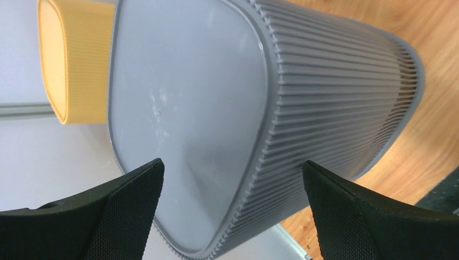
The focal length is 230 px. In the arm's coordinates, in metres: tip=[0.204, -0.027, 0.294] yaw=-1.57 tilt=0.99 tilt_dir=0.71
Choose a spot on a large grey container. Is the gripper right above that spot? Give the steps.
Large grey container: at (262, 85)
Where the gripper would land: (232, 161)
Gap right in the picture: about 0.037 m
Gap up in the picture: about 0.047 m
Picture right, in the arm's axes = (cos(yaw), sin(yaw)) = (cos(-1.57), sin(-1.57)) = (0.001, -1.000)
Picture up, in the arm's axes = (-sin(yaw), cos(yaw)) = (1.000, 0.001)
Move = gap right * picture right + gap up * picture up = 0.037 * (0.001, -1.000) + 0.047 * (1.000, 0.001) = (0.047, -0.037) m
Target = tip + move = (0.204, -0.027) + (0.047, -0.037) = (0.251, -0.064) m
Length of the move = sqrt(0.047^2 + (-0.037)^2) = 0.060 m
Lined up (within 0.02 m)? 0.060 >= 0.02, so no
